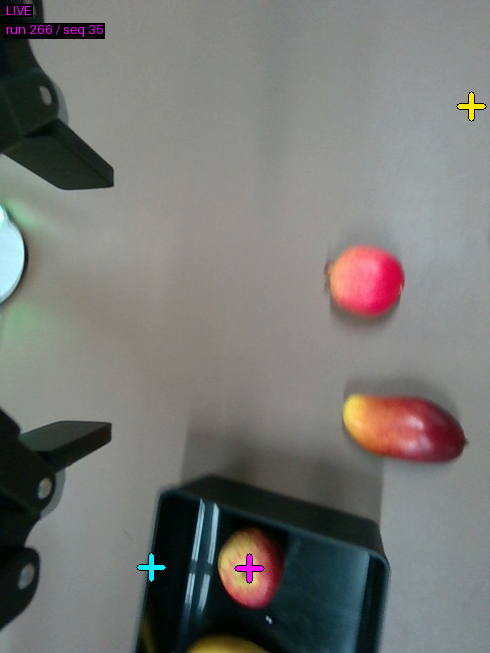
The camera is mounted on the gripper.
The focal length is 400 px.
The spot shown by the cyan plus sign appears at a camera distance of 43.4 centimetres.
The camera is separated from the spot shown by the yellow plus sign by 45.0 centimetres.
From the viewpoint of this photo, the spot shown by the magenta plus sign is 42.9 centimetres away.
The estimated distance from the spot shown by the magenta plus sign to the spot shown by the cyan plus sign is 10.8 centimetres.
